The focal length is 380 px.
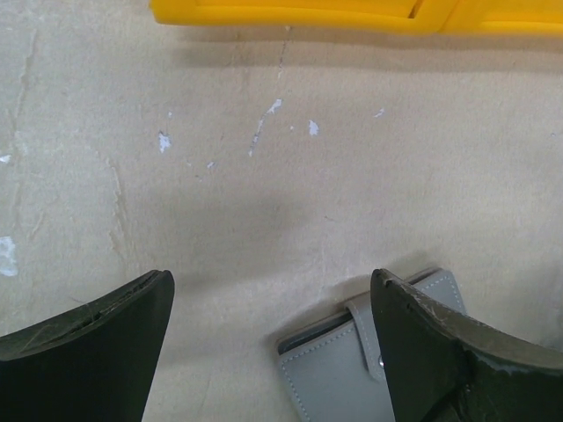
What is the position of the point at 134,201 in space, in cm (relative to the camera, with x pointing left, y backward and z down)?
(6.6, -17.2, -0.4)

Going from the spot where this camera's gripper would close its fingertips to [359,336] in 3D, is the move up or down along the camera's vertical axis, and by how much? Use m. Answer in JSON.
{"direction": "down", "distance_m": 0.037}

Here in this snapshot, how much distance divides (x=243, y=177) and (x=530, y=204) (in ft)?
0.581

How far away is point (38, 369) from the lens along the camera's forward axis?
2.69 inches

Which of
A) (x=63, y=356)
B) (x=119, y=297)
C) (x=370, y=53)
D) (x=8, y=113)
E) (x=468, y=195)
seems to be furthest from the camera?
(x=468, y=195)

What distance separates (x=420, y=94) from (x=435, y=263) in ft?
0.310

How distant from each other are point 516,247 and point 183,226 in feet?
0.651

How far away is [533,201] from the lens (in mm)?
227

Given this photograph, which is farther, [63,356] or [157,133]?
[157,133]

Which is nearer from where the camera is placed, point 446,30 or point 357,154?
point 446,30

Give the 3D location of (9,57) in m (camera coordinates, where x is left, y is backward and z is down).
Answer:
(0.109, -0.153, -0.061)

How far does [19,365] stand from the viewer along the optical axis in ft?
0.209

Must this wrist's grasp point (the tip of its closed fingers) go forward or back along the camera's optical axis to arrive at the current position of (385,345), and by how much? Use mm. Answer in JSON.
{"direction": "back", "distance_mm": 24}

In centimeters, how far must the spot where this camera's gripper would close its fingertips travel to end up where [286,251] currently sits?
4.5

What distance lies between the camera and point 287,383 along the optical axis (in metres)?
0.187

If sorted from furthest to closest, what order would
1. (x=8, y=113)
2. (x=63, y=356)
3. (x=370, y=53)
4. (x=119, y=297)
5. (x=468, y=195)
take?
(x=468, y=195)
(x=370, y=53)
(x=8, y=113)
(x=119, y=297)
(x=63, y=356)

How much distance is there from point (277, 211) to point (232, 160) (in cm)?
3.3

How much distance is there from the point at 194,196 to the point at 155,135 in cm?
3.2

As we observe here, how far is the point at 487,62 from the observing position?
205 mm

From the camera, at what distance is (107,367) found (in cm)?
9.4

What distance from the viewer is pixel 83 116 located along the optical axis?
0.531ft

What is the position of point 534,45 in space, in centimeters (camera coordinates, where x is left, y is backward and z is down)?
(-14.4, -21.1, -9.4)

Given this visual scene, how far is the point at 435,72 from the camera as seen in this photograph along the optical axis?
19.8 centimetres

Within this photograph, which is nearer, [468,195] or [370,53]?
[370,53]

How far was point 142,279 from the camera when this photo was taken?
0.416 ft

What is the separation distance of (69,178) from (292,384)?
14.1 centimetres

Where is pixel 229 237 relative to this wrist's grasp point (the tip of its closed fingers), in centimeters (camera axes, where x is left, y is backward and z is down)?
(2.1, -3.6, -1.3)
